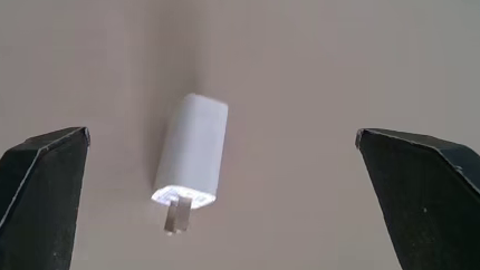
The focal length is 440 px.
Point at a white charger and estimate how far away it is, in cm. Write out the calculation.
Location: (194, 148)
Endpoints: (177, 232), (202, 96)
Apparent size = sqrt((202 - 177)**2 + (232 - 96)**2) = 138 px
Real size ~ 6.6 cm
Distance from the camera = focal length * real size / apparent size = 440 * 6.6 / 138 = 21.0 cm
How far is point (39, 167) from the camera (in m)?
0.073
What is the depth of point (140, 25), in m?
0.263
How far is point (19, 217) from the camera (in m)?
0.065
